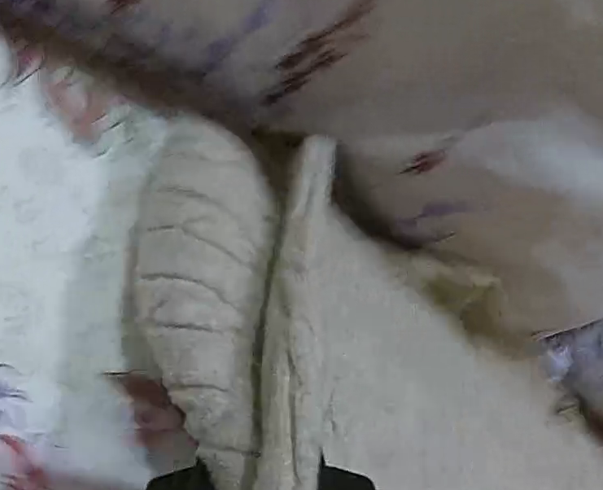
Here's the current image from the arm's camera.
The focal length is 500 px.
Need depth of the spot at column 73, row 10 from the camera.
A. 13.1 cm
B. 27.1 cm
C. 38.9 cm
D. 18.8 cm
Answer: A
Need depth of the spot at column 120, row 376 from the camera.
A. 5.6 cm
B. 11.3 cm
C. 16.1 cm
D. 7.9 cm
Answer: B
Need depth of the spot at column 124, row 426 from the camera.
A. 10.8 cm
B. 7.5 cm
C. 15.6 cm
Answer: A
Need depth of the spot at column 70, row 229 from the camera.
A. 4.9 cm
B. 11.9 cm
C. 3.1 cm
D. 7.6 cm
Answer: B
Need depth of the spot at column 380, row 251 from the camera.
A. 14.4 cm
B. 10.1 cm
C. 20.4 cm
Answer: C
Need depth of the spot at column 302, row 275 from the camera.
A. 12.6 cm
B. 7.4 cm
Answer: A
